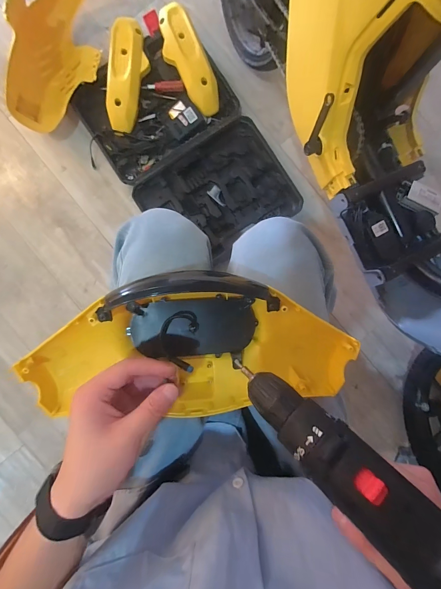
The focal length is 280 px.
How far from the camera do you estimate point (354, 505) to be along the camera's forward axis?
188 mm

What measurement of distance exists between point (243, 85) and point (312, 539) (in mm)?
1055

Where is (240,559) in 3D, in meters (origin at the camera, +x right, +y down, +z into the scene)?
(0.018, 0.229, 0.243)

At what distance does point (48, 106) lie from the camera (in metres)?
0.806

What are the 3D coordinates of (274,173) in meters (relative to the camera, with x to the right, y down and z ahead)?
(0.159, -0.357, 0.832)

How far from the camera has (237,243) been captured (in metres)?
0.413

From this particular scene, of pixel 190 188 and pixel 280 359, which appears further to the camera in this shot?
pixel 190 188

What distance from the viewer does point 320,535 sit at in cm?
27.2

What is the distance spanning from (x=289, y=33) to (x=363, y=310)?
0.693 meters

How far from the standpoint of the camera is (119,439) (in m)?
0.240

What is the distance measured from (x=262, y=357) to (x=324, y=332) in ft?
0.277

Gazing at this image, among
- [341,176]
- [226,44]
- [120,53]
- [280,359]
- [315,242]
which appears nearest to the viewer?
[280,359]

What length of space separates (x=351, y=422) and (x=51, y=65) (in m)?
1.430

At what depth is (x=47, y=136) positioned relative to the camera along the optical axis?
0.876m

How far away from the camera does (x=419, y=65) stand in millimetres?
469

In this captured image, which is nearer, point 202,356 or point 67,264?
point 202,356

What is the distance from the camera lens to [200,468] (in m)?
0.376

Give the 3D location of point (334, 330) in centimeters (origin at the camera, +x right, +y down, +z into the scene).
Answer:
(13.6, 4.3, 33.5)

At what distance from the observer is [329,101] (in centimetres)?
49.7

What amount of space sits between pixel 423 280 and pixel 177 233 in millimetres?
596

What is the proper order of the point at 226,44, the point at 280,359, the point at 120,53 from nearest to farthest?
the point at 280,359, the point at 120,53, the point at 226,44

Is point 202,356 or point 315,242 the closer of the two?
point 202,356

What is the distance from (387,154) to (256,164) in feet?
1.113
